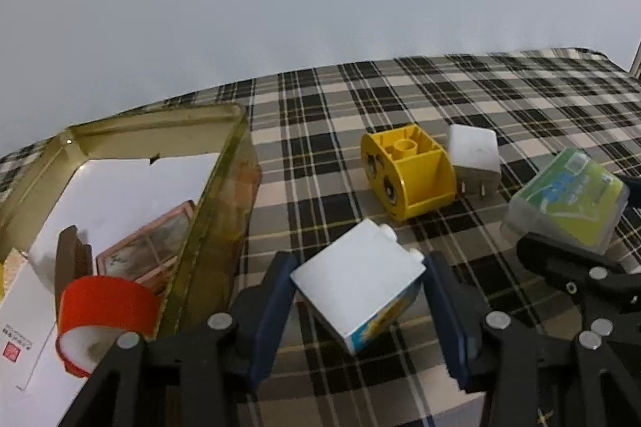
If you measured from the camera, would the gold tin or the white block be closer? white block
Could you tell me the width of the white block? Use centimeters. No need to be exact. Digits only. 4
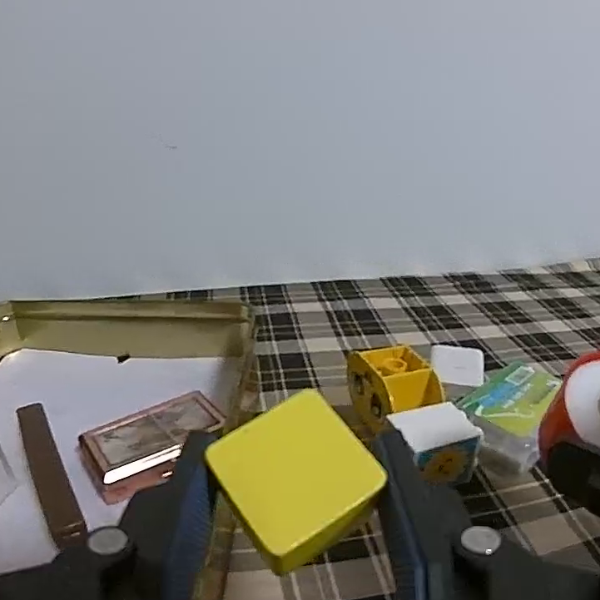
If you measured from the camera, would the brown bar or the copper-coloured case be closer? brown bar
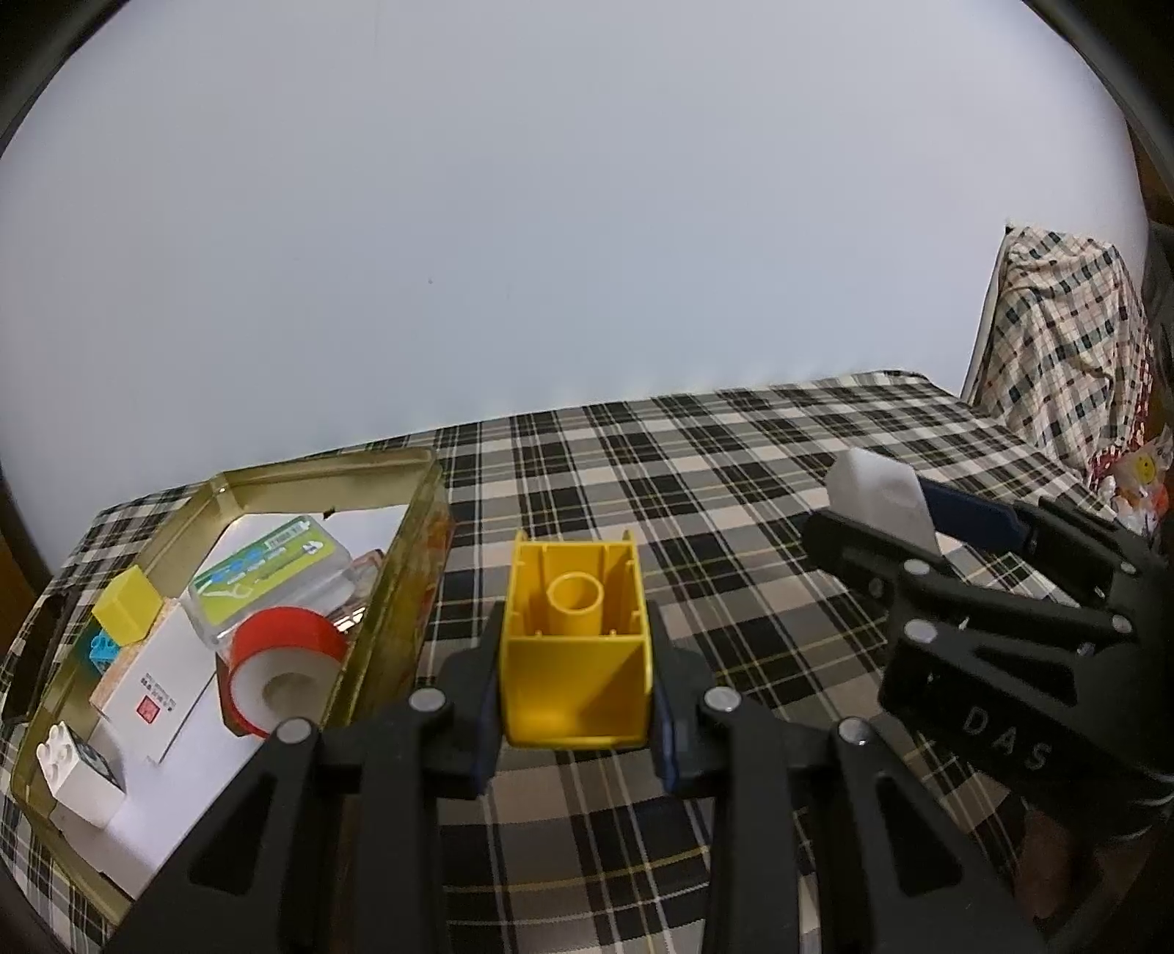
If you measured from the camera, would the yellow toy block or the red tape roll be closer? yellow toy block
